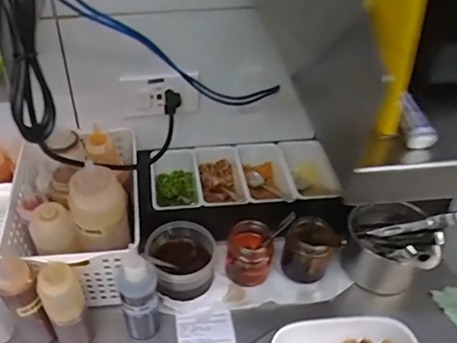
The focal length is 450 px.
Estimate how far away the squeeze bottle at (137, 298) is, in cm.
58.7
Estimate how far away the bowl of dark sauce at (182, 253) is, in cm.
66.4
